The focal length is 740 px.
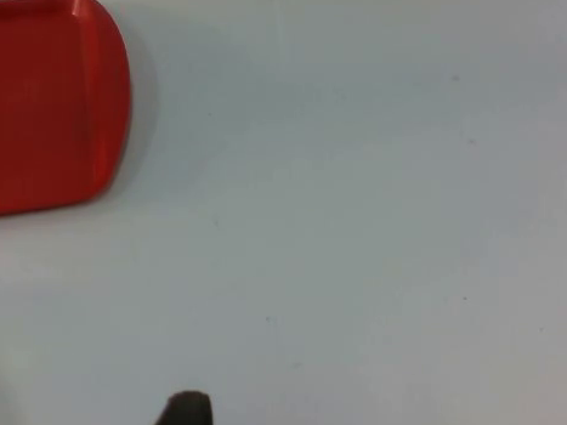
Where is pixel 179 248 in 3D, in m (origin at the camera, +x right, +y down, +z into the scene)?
(-0.071, 0.024, 0.499)

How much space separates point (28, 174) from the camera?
1.773ft

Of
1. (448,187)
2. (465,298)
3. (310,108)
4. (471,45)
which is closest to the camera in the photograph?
(465,298)

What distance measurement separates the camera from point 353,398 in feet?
1.40

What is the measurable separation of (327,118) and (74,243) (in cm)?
22.0

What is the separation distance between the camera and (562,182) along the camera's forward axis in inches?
21.43

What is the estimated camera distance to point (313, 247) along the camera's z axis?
0.50 m

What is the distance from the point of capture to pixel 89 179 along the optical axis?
53.5 cm

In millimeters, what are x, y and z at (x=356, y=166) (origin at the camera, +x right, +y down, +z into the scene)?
(54, -34, 553)

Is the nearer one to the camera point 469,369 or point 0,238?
point 469,369

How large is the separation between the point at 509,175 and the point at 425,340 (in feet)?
0.53

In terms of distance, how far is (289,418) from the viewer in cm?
41.8

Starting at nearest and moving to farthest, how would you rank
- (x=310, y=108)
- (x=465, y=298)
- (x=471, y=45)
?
(x=465, y=298) → (x=310, y=108) → (x=471, y=45)

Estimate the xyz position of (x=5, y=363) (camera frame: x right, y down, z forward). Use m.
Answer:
(-0.167, 0.091, 0.437)

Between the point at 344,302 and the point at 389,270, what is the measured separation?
4.1cm

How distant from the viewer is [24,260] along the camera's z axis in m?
0.49

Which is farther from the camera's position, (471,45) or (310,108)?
(471,45)

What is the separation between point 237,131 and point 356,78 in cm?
11.6

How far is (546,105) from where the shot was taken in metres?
0.60

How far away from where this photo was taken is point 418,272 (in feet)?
1.60

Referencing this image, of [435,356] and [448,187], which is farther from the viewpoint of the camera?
[448,187]

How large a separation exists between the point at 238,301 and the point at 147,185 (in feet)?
0.41

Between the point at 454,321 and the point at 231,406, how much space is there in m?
0.15
